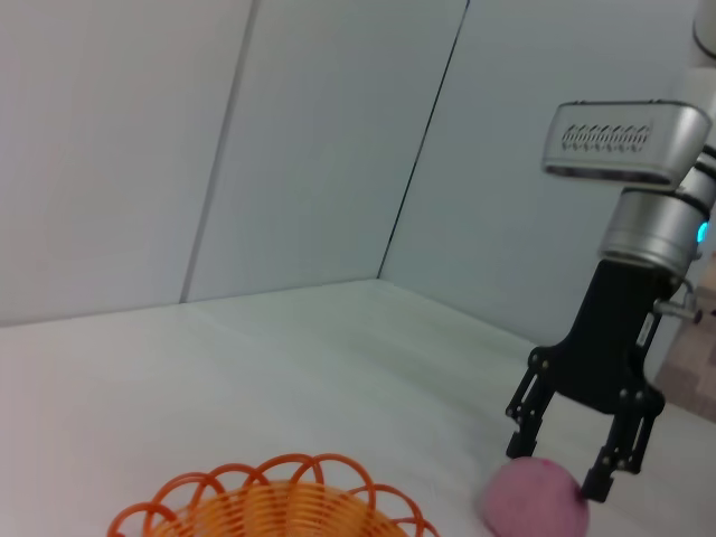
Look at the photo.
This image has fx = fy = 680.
Camera-to-peach located at <535, 500> range (millimetres)? Roughly is fine.
Around 397 mm.
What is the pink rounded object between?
It is between the two black fingers of the robot gripper.
Which of pixel <205, 327> and pixel <125, 503> is at the greater distance from the camera?
Pixel <205, 327> is more distant.
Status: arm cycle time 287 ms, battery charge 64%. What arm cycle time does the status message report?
287 ms
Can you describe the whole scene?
A silver and black robot arm reaches down over a white surface, with its gripper fingers around a pink rounded object. An orange woven basket with a looped rim is partly in view at the bottom, and plain pale panels stand behind the surface.
Estimate the distance from the camera to pixel <323, 254>. Use millimetres. Roughly is fine.
Close to 787 mm.
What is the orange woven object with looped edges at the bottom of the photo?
It is a basket.
